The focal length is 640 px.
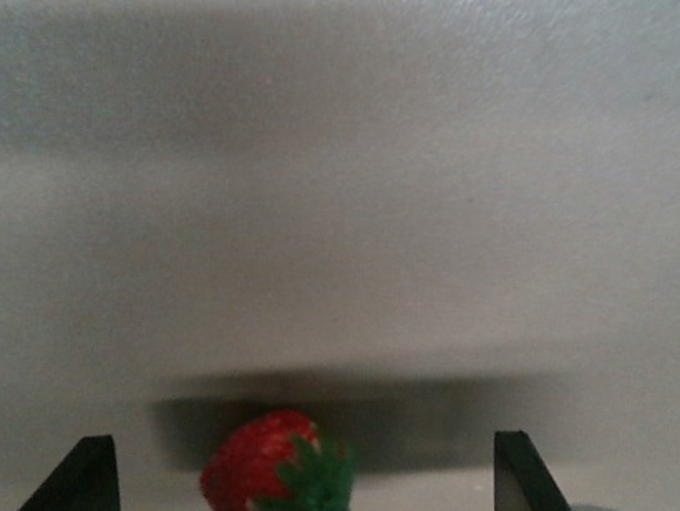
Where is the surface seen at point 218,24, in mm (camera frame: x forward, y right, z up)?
(127, -25, 47)

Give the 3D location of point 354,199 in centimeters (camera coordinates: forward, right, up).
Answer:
(14.1, 0.3, 1.2)

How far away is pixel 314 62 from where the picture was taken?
5.11 inches

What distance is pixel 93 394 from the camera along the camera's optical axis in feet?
0.521

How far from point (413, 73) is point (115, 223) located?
0.239 ft

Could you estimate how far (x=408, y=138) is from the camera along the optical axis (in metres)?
0.136

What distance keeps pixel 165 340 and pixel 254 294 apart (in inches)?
0.97

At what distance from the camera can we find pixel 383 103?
13.3 cm

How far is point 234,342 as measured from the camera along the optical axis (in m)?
0.154

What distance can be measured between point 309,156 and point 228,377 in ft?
0.191

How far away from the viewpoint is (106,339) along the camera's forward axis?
0.153 meters

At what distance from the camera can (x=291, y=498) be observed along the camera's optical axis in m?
0.145

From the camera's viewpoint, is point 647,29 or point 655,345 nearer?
point 647,29

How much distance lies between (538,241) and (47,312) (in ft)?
0.375

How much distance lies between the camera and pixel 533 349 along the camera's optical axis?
15.5 cm

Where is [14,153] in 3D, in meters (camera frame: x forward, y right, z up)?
(0.137, -0.070, 0.022)

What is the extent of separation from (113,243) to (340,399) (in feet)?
0.214

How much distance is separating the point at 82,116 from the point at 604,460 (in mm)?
151

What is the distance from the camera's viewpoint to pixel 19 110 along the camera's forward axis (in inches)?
5.24

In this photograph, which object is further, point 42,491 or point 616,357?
point 616,357
